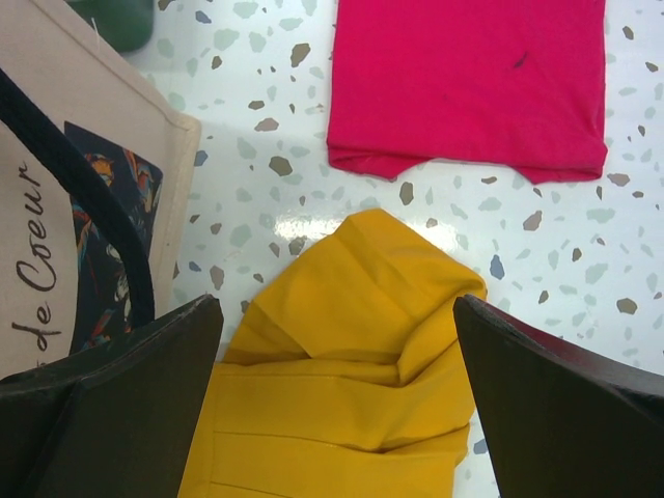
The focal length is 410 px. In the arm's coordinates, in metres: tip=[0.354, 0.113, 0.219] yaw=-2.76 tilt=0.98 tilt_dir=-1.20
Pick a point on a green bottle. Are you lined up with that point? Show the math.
Green bottle: at (122, 21)
Spot straight below the gripper: (333, 301)
Gap right in the image ≈ -0.166 m
Gap up in the image ≈ 0.217 m
Image right, in the arm's axes = (cos(yaw), sin(yaw)) = (cos(-2.76), sin(-2.76)) = (-0.928, -0.372)
Image up, in the arm's axes = (-sin(yaw), cos(yaw)) = (0.372, -0.928)
Move = gap right × image right + gap up × image up = -0.166 × (-0.928, -0.372) + 0.217 × (0.372, -0.928) = (0.235, -0.140) m
New position = tip + move = (0.354, 0.113) + (0.235, -0.140) = (0.589, -0.027) m
Length of the move = √(0.235² + (-0.140)²) = 0.274 m
Lined up (within 0.02 m)? 0.274 ≥ 0.02, so no
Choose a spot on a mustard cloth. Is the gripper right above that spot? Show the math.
Mustard cloth: at (339, 396)
Spot straight below the gripper: (333, 301)
Gap right in the image ≈ 0.004 m
Gap up in the image ≈ -0.070 m
Image right, in the arm's axes = (cos(yaw), sin(yaw)) = (cos(-2.76), sin(-2.76)) = (-0.928, -0.372)
Image up, in the arm's axes = (-sin(yaw), cos(yaw)) = (0.372, -0.928)
Move = gap right × image right + gap up × image up = 0.004 × (-0.928, -0.372) + (-0.070) × (0.372, -0.928) = (-0.030, 0.063) m
New position = tip + move = (0.354, 0.113) + (-0.030, 0.063) = (0.324, 0.176) m
Length of the move = √((-0.030)² + 0.063²) = 0.070 m
Lined up (within 0.02 m)? 0.070 ≥ 0.02, so no
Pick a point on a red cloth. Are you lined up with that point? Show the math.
Red cloth: at (460, 80)
Spot straight below the gripper: (333, 301)
Gap right in the image ≈ 0.108 m
Gap up in the image ≈ 0.188 m
Image right, in the arm's axes = (cos(yaw), sin(yaw)) = (cos(-2.76), sin(-2.76)) = (-0.928, -0.372)
Image up, in the arm's axes = (-sin(yaw), cos(yaw)) = (0.372, -0.928)
Move = gap right × image right + gap up × image up = 0.108 × (-0.928, -0.372) + 0.188 × (0.372, -0.928) = (-0.030, -0.215) m
New position = tip + move = (0.354, 0.113) + (-0.030, -0.215) = (0.324, -0.102) m
Length of the move = √((-0.030)² + (-0.215)²) = 0.217 m
Lined up (within 0.02 m)? 0.217 ≥ 0.02, so no
